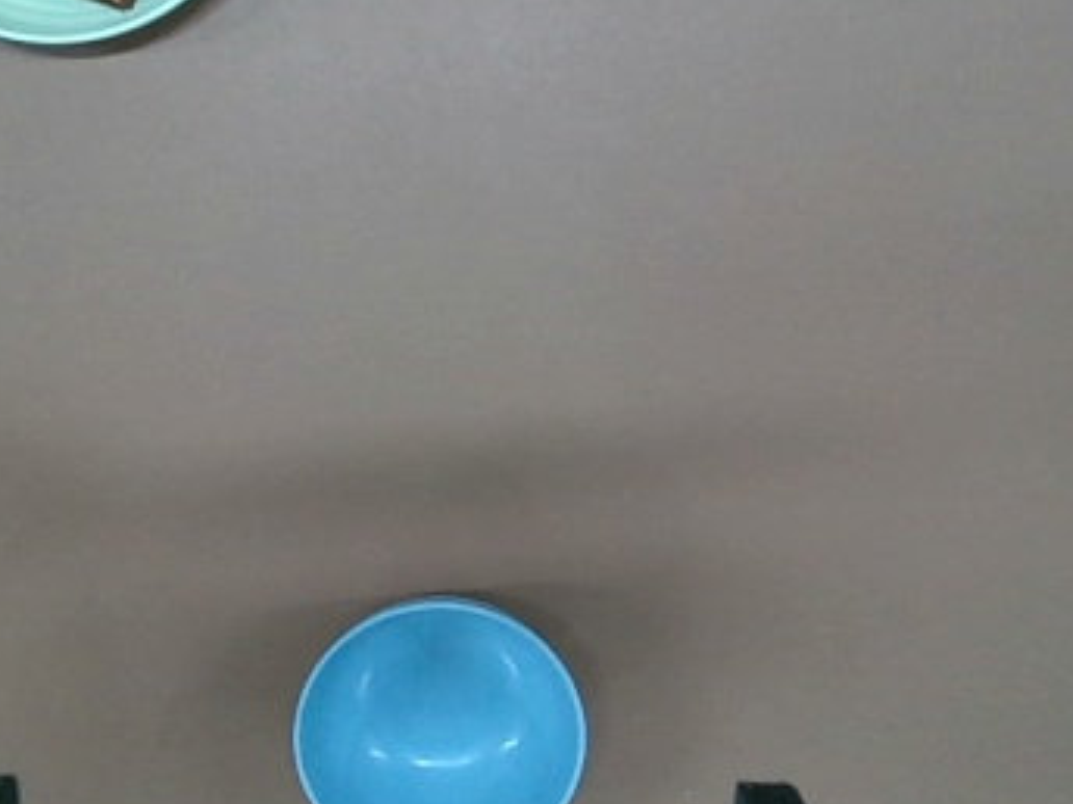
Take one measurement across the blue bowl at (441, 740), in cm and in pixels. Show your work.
Real size ~ 13.7 cm
Opposite edges: (294, 737), (587, 737)
Apparent size = 587 - 294 = 293 px
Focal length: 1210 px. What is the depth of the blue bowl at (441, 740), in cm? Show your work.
Distance = focal length * real size / apparent size = 1210 * 13.7 / 293 = 56.6 cm
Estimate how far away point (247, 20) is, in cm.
56.1
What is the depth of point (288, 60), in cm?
56.4
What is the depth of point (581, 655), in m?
0.605
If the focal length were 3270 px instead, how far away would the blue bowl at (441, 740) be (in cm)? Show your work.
Distance = focal length * real size / apparent size = 3270 * 13.7 / 293 = 152.9 cm
